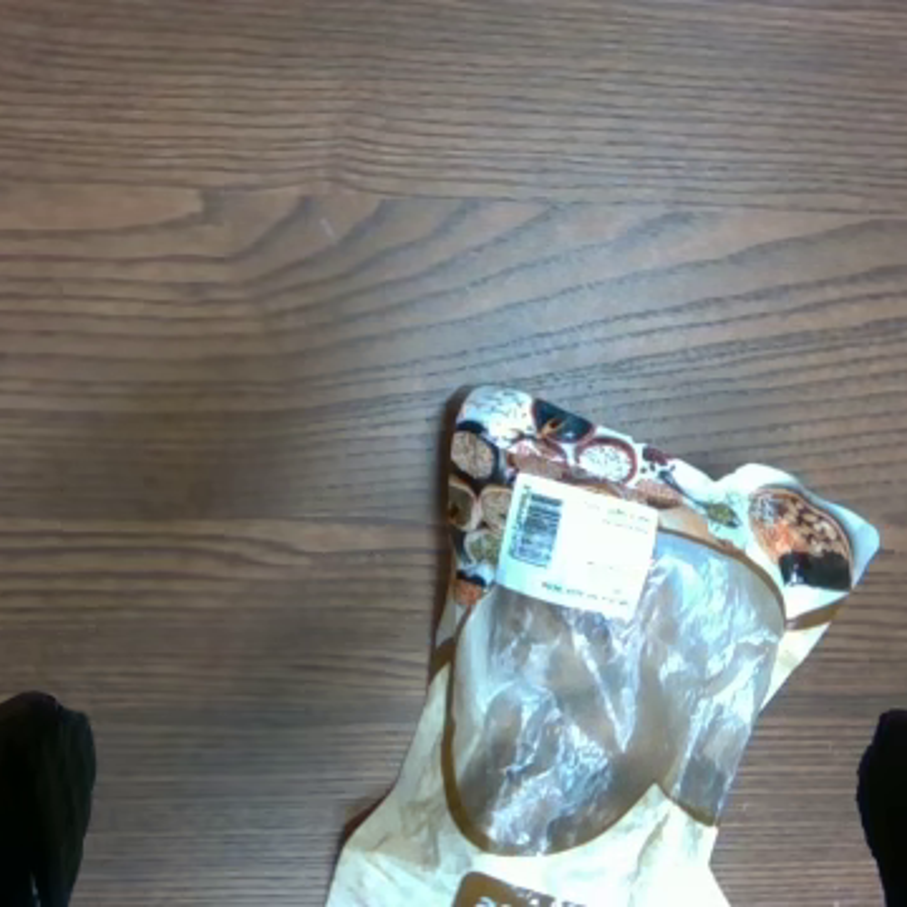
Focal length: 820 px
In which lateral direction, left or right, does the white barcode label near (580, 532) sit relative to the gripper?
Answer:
right
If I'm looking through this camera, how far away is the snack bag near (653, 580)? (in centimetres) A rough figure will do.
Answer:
roughly 27 centimeters
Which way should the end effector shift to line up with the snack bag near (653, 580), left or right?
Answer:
right
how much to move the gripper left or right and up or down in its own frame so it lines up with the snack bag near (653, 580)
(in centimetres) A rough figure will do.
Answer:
right by 6 centimeters, down by 8 centimeters
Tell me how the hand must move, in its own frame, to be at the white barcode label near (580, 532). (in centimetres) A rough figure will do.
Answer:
right by 4 centimeters, down by 7 centimeters, forward by 16 centimeters
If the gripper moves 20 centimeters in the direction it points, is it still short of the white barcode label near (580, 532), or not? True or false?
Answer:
false
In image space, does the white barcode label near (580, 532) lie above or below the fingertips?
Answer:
above
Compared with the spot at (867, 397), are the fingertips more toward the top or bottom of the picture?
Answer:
bottom
